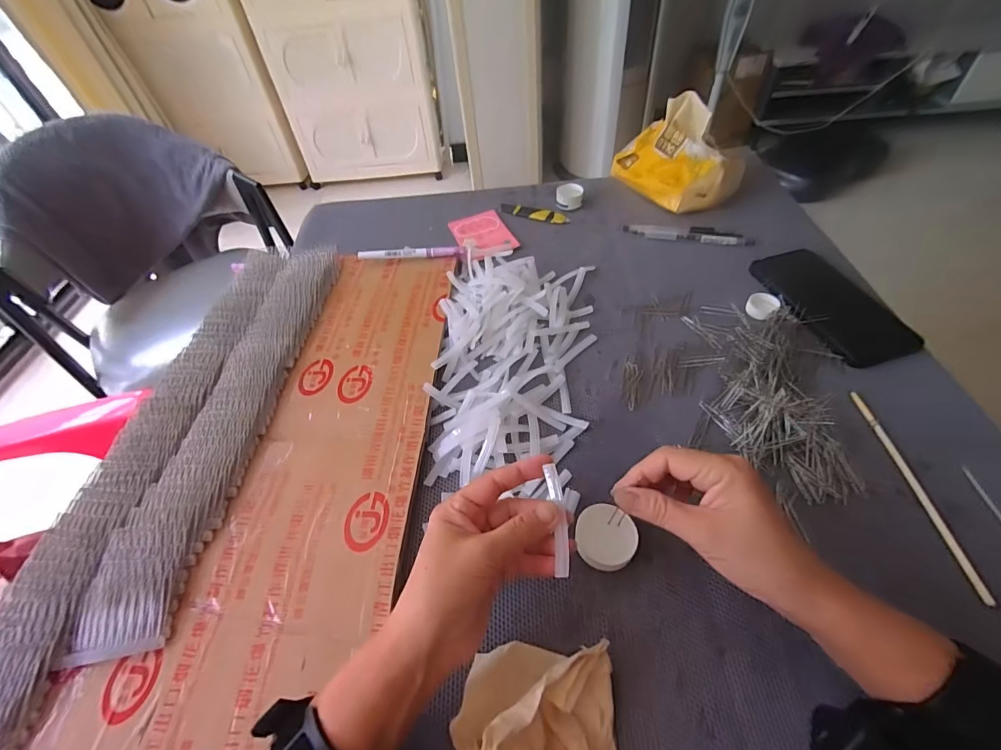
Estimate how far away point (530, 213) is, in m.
0.622
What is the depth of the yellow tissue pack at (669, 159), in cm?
59.2
